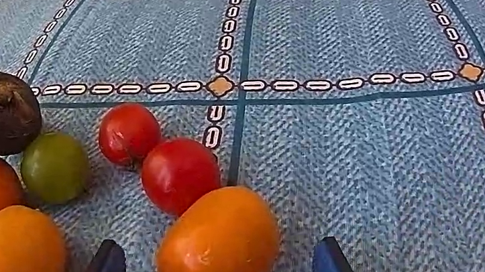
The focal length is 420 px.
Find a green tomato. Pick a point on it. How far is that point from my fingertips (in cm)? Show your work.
Where the fingertips would meet: pixel (221, 255), depth ≈ 12.9 cm
Green tomato: pixel (53, 163), depth ≈ 15.6 cm
Forward = object depth − fingertip depth = 15.6 − 12.9 = 2.7 cm
Right of the fingertips ≈ -6.7 cm
Down from the fingertips ≈ -2.8 cm
Distance = √(forward² + right² + down²) = √(2.7² + (-6.7)² + (-2.8)²) = 7.7 cm
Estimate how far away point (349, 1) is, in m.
0.238
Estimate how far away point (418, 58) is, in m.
0.191
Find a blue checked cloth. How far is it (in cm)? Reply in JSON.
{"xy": [429, 96], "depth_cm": 17.4}
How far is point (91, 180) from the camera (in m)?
0.174
